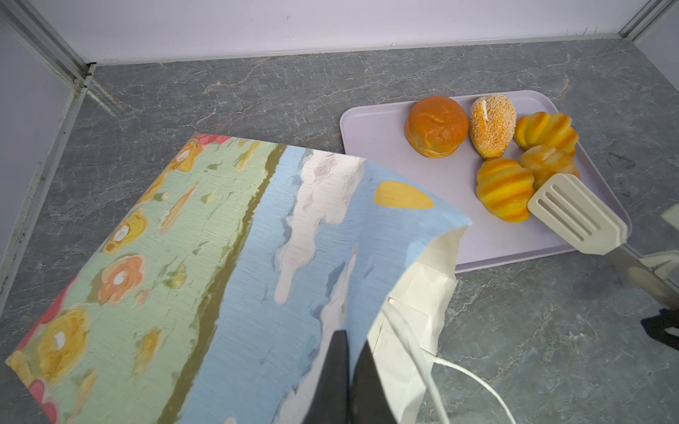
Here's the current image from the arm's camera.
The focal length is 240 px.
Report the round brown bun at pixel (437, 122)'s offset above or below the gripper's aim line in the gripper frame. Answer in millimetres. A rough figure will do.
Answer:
38 mm up.
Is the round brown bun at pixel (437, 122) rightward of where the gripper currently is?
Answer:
Yes.
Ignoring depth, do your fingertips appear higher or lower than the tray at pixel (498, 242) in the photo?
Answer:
Lower.
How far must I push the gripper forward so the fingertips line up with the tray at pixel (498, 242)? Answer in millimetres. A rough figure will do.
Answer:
~208 mm.
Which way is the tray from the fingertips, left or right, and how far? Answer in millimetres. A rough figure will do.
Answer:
215 mm right.
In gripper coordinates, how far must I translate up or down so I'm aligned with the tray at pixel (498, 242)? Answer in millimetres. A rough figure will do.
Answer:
96 mm down.
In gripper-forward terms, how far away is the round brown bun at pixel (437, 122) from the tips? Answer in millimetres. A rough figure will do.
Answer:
~298 mm.
